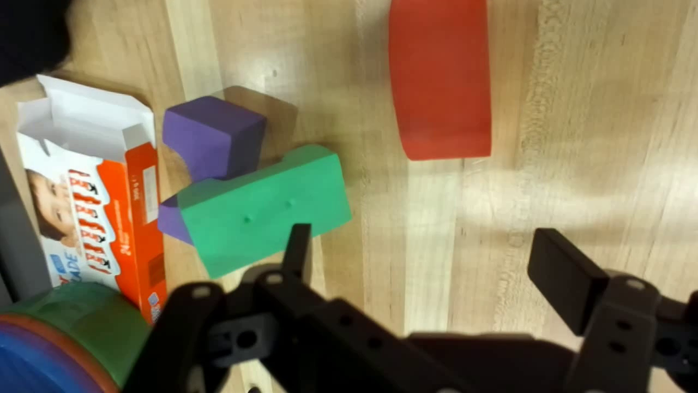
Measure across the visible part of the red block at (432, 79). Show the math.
True size ≈ 3.7 cm
Edge pixels: (390, 81), (489, 77)
Size in pixels = √((489 − 390)² + (81 − 77)²) = 99 px
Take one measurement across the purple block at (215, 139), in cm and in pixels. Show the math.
True size ≈ 5.2 cm
Edge pixels: (162, 139), (263, 139)
Size in pixels = 263 − 162 = 101 px
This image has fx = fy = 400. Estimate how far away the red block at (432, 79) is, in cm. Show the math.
Depth = focal length × true size ÷ size in pixels = 400 × 3.7 ÷ 99 = 14.9 cm
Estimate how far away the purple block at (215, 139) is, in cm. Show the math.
Depth = focal length × true size ÷ size in pixels = 400 × 5.2 ÷ 101 = 20.6 cm
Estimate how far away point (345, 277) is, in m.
0.254
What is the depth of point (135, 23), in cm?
22.9
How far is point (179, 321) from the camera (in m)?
0.095
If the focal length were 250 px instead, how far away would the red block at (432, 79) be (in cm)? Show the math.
Depth = focal length × true size ÷ size in pixels = 250 × 3.7 ÷ 99 = 9.3 cm
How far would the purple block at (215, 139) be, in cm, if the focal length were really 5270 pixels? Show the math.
Depth = focal length × true size ÷ size in pixels = 5270 × 5.2 ÷ 101 = 271.3 cm
